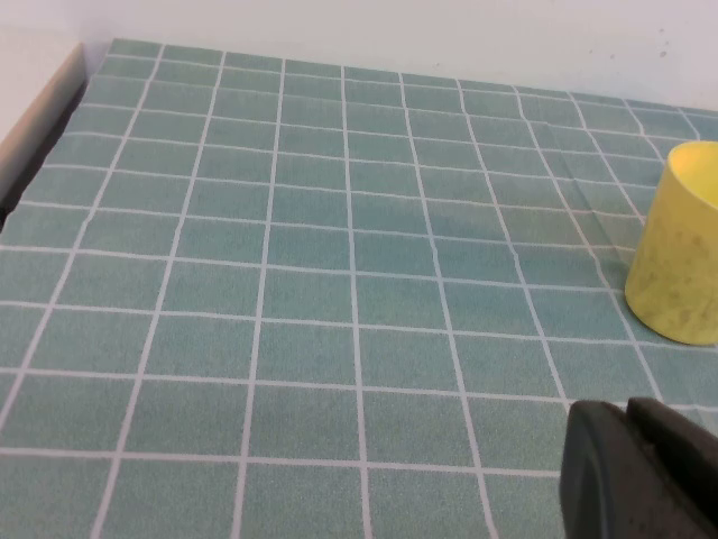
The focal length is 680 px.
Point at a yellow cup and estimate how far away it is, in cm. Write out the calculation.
Location: (681, 256)
Edges: (671, 149), (671, 339)
Size in the image = 339 − 149 = 190 px
Physical size ≈ 9.7 cm
Distance from the camera = focal length × physical size ÷ size in the image = 680 × 9.7 ÷ 190 = 34.7 cm
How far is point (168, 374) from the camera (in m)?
0.297
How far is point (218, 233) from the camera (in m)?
0.378
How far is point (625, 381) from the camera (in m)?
0.331
